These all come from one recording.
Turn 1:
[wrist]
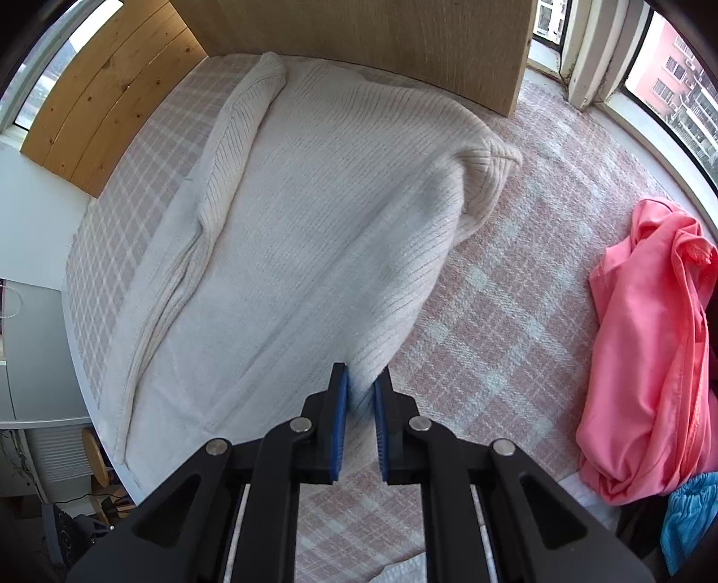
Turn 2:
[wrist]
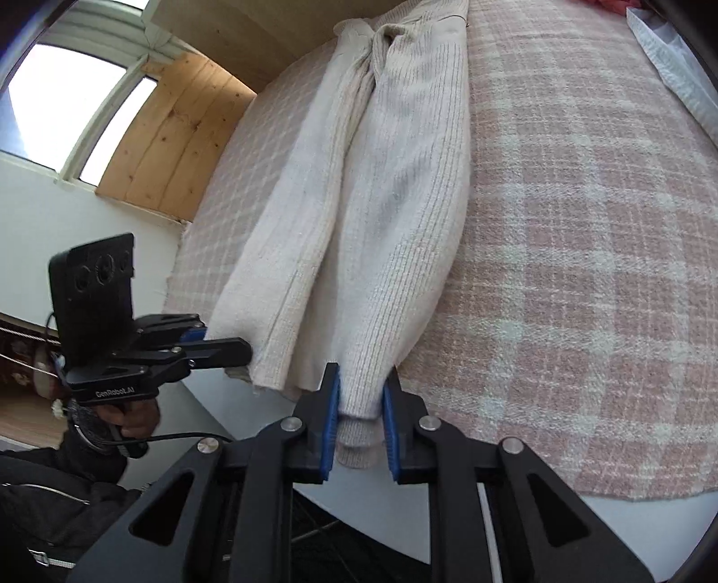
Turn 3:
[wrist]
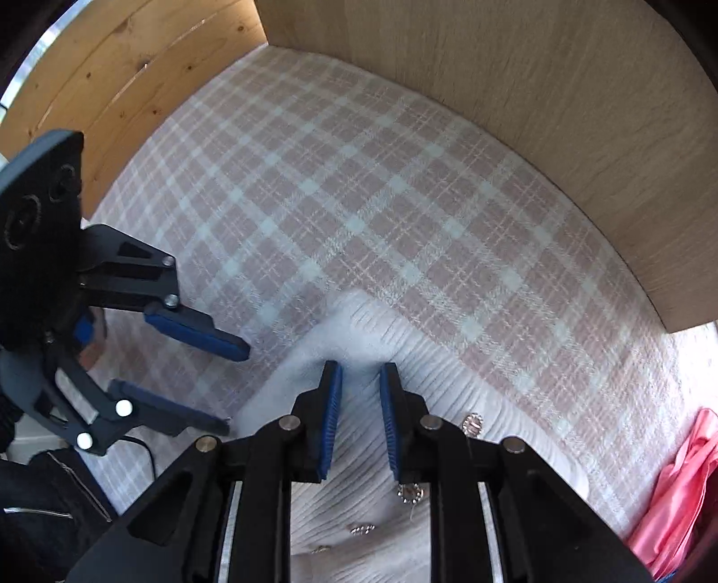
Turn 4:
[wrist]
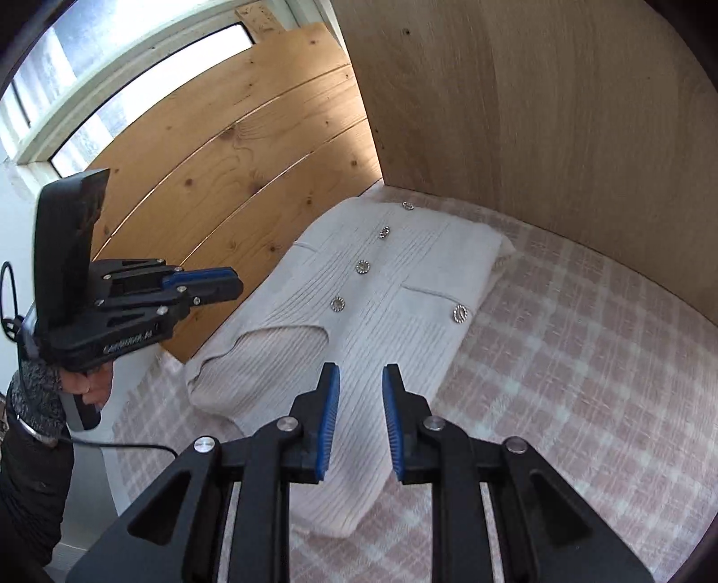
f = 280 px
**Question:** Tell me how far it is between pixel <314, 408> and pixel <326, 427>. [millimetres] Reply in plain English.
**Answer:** Estimated: 11 millimetres.

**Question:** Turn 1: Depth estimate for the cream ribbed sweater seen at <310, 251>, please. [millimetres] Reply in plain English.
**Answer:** That's 206 millimetres.

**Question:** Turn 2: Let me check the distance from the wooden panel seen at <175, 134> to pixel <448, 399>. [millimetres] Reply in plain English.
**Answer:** Roughly 697 millimetres.

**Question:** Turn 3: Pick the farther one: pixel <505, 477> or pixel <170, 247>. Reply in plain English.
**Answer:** My answer is pixel <170, 247>.

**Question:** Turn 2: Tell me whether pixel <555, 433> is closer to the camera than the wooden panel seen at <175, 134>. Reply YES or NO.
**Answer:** YES

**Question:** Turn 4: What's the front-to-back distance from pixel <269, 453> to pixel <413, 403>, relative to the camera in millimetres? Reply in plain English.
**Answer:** Around 30 millimetres, I think.

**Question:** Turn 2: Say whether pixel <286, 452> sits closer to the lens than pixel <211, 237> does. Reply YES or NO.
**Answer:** YES

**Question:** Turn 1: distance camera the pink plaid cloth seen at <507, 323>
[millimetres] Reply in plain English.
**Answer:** Around 165 millimetres.

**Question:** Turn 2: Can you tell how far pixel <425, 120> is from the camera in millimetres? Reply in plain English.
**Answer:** The depth is 138 millimetres.

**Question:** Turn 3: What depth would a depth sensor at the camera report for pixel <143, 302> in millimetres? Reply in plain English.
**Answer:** 101 millimetres from the camera.

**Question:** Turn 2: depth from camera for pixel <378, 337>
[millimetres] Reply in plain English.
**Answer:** Its depth is about 119 millimetres.

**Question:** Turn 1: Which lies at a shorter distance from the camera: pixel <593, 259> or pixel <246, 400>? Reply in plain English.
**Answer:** Going with pixel <593, 259>.

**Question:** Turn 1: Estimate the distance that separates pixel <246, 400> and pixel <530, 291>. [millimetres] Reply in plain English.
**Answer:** approx 237 millimetres

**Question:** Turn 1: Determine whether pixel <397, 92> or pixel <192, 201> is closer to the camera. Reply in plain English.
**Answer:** That's pixel <397, 92>.

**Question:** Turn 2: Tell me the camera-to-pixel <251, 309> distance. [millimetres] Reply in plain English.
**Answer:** About 170 millimetres.

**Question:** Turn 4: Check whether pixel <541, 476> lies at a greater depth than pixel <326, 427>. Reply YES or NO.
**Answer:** NO

